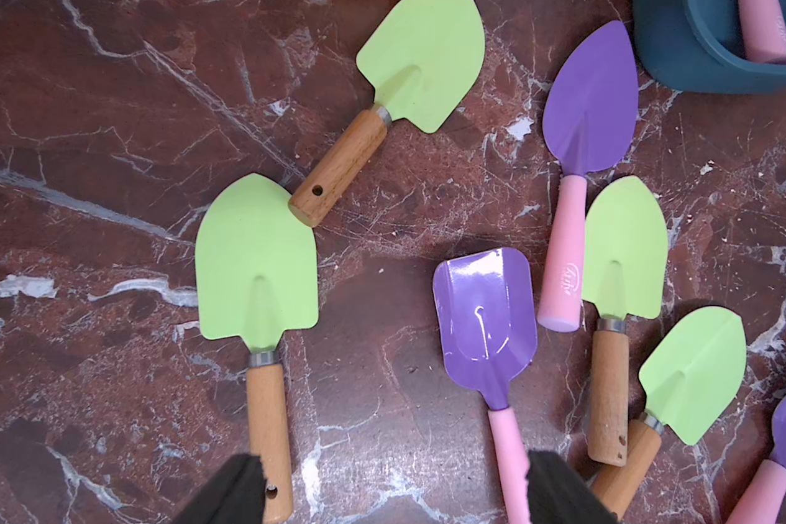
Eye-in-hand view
### how far the purple-bladed shovel located at x=479, y=284 from gripper fingers
[millimetres]
192

### how far the light-green pointed-blade shovel located at x=256, y=248 from gripper fingers
[millimetres]
200

